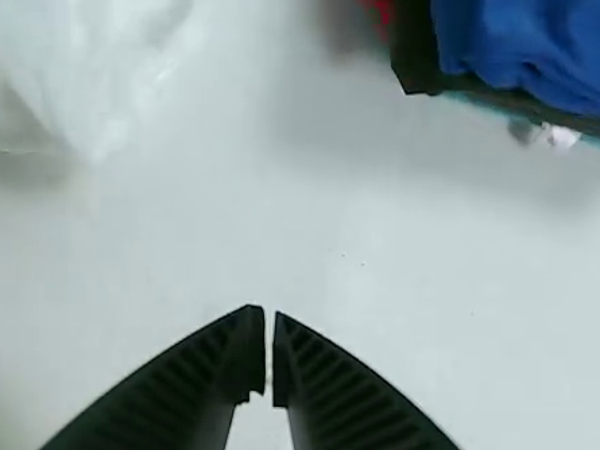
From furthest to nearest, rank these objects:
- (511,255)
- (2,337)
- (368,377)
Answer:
(511,255), (2,337), (368,377)

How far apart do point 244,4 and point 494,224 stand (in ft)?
0.456

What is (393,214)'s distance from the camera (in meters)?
0.254

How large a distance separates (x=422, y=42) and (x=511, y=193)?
0.310 ft

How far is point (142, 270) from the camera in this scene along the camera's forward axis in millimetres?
226

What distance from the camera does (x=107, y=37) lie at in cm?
22.7

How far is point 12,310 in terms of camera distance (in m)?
0.214

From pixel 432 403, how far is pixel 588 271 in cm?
9.5

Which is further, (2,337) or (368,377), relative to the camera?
(2,337)

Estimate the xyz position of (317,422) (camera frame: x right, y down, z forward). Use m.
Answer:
(0.003, 0.032, 0.097)

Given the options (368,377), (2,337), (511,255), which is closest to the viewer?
(368,377)

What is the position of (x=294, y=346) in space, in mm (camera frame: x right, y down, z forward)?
(-1, 24, 120)

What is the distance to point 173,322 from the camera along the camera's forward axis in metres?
0.228

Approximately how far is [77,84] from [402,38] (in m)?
0.118

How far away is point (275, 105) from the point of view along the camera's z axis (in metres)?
0.243

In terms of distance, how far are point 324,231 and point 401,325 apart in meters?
0.052

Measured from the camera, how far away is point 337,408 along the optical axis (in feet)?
0.329

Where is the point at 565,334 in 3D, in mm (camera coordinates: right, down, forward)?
(119, 49, 273)

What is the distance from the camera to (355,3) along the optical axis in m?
0.253

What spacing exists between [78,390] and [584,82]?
0.201 m

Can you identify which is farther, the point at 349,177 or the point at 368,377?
the point at 349,177

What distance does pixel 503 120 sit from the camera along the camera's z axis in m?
0.269

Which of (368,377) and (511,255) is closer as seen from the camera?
(368,377)
